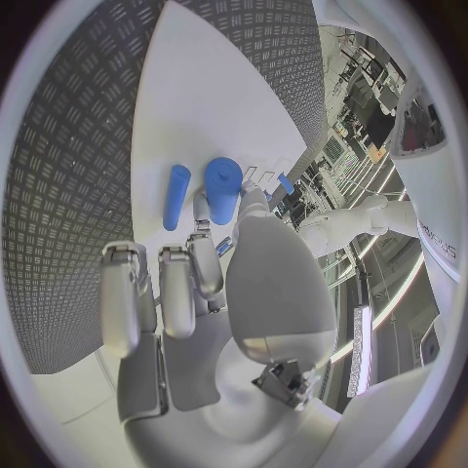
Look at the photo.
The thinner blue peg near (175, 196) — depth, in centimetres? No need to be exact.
9 centimetres
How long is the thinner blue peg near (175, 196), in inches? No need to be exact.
2 inches
